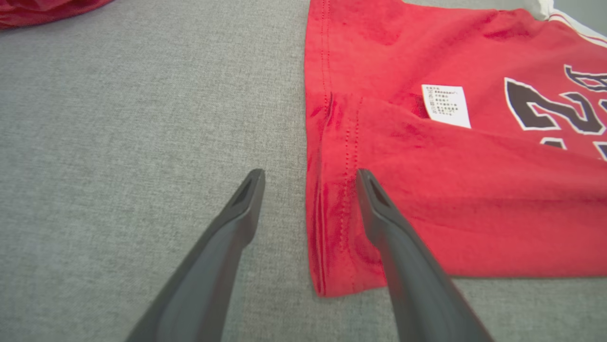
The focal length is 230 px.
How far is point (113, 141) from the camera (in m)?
0.12
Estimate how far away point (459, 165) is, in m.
0.12
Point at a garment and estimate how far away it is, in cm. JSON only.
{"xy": [498, 195], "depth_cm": 11.4}
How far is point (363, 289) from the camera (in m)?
0.10
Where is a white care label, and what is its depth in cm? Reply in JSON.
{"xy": [443, 96], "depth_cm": 14.3}
